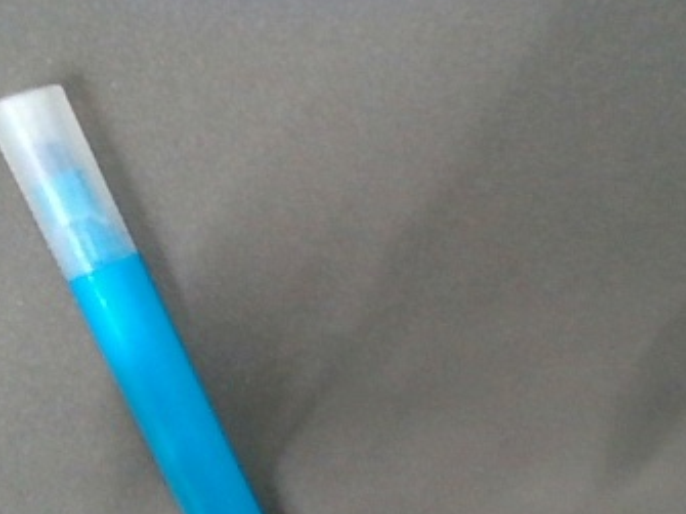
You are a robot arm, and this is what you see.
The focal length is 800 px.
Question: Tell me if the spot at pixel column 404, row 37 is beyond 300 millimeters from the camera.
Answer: no

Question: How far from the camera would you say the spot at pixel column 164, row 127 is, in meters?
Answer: 0.167 meters

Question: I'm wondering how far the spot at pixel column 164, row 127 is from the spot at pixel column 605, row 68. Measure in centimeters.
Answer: 9.5 centimeters

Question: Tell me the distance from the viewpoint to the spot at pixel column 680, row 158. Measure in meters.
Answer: 0.181 meters

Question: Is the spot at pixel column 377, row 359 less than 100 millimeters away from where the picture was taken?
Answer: no

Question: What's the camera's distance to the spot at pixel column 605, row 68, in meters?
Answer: 0.176 meters

